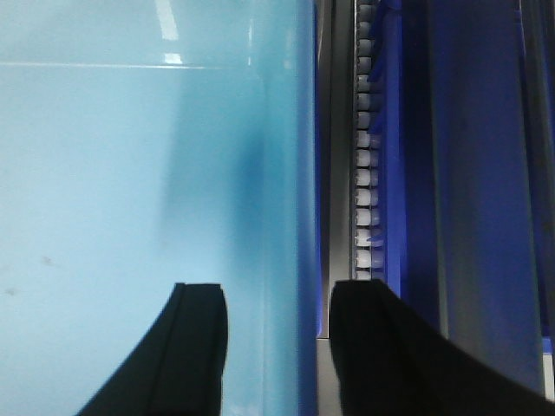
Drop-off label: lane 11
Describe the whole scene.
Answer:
A pale blue, smooth surface fills the left side of the view, next to a metal rail with a row of small light-coloured rollers. Dark blue strips and panels run along the right side. Two black gripper fingers reach in from the bottom edge.
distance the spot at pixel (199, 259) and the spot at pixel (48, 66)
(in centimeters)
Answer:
12.9 centimetres
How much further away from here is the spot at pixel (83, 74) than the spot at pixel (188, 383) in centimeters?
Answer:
14.2 centimetres
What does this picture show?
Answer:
Two black gripper fingers are held over a pale blue surface and a blue structure with a row of small rollers.
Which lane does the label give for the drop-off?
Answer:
The label gives lane 11.
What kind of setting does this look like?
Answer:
A roller rack or conveyor
